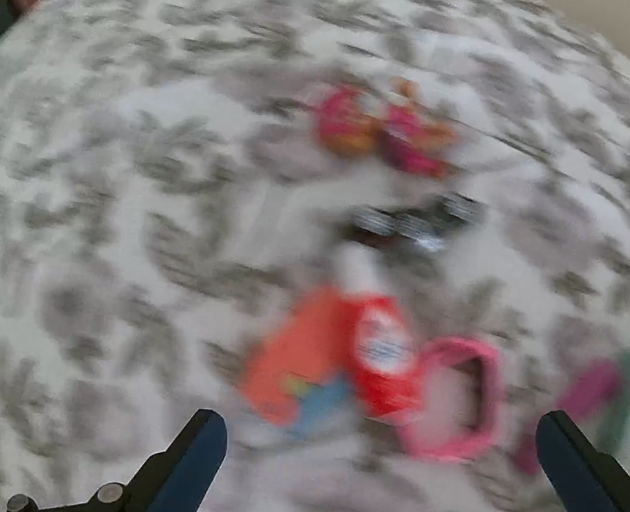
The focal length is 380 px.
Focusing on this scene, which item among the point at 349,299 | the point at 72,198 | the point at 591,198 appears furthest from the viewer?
the point at 72,198

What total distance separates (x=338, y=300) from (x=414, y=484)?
99mm

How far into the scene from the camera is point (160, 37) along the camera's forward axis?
28.2cm

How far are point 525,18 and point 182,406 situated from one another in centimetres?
41.2

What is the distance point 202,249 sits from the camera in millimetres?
205

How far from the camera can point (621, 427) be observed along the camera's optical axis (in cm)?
13.1

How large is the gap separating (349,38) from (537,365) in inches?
10.21

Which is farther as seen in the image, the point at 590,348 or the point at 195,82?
the point at 195,82

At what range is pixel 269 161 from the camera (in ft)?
0.721

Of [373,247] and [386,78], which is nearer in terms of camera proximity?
[373,247]

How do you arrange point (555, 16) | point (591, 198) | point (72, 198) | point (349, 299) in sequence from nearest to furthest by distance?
point (349, 299) → point (591, 198) → point (72, 198) → point (555, 16)

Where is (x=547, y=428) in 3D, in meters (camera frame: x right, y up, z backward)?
(0.064, -0.047, -0.082)

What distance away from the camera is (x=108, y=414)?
0.177 m

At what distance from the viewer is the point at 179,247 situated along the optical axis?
206 millimetres

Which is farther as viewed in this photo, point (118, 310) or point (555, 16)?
point (555, 16)

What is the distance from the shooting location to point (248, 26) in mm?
272

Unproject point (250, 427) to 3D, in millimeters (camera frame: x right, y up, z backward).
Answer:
(-35, -83, -171)

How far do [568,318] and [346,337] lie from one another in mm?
130

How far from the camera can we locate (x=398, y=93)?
20.3cm

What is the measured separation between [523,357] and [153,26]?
0.408m

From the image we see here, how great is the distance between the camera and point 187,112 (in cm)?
23.7

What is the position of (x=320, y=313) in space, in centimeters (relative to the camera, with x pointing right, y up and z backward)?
(0.2, -2.6, -16.8)

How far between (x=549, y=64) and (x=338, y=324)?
0.909ft
